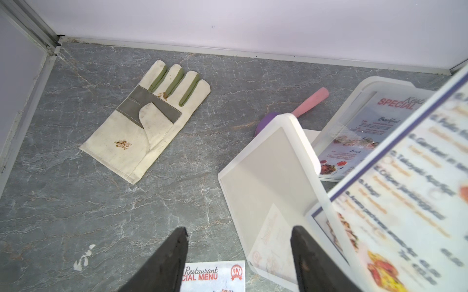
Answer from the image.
Required end-effector translation to the white DIM SUM INN menu near (400,201), in centimetres? Roughly is fine. Don't use digits.
right by eleven centimetres, then up by zero centimetres, then forward by two centimetres

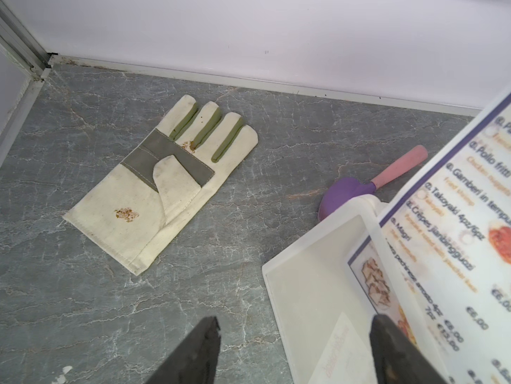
Required end-effector translation to the white DIM SUM INN menu near (504,225), in centimetres? Roughly is fine. Don't use digits.
right by ten centimetres, then up by three centimetres, then forward by three centimetres

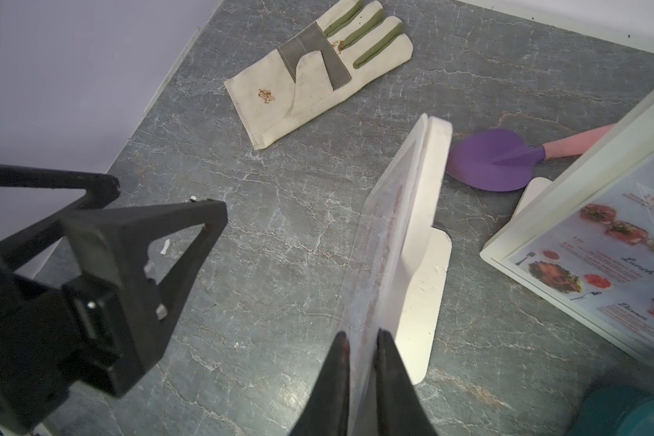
Required end-effector translation to the pale work glove near (354,45), in centimetres? Roughly is fine. Don't use digits.
left by one centimetre, then up by ten centimetres, then forward by thirty-six centimetres

